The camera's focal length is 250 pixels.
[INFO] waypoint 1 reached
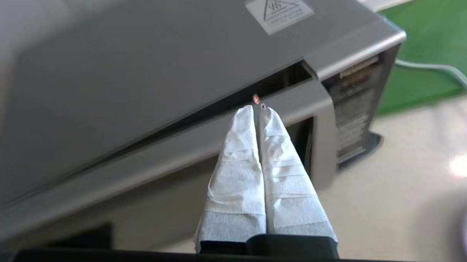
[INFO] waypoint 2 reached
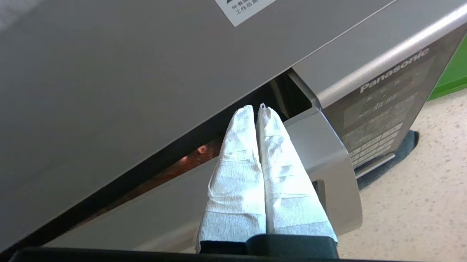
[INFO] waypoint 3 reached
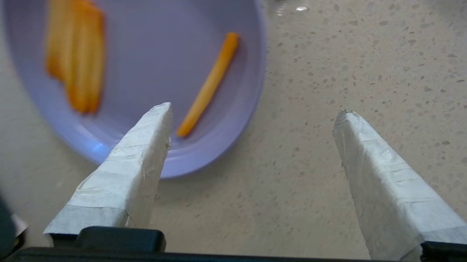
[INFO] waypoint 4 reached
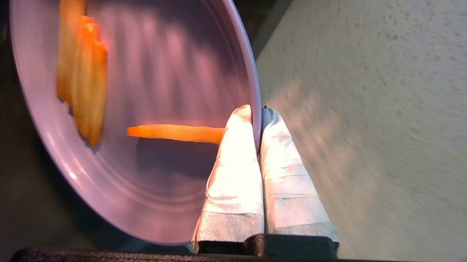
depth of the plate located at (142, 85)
171 millimetres
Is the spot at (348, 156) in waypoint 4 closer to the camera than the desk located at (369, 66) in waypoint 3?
No
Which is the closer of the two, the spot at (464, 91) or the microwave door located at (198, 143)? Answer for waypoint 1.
The microwave door located at (198, 143)
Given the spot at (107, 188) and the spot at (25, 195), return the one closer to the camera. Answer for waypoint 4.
The spot at (107, 188)
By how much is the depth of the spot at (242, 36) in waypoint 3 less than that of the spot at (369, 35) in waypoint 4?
28 millimetres
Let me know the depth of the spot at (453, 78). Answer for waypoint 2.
348 millimetres
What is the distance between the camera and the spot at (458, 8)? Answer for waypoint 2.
116 millimetres
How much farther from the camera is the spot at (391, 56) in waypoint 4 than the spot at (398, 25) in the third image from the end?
76 millimetres
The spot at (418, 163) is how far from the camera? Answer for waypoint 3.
195 millimetres
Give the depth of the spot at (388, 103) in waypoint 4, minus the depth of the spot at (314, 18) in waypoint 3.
35 millimetres
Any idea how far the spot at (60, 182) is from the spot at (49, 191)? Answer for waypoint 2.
9 millimetres
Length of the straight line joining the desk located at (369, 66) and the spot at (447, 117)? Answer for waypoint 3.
69 millimetres
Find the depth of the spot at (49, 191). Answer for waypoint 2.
177 millimetres
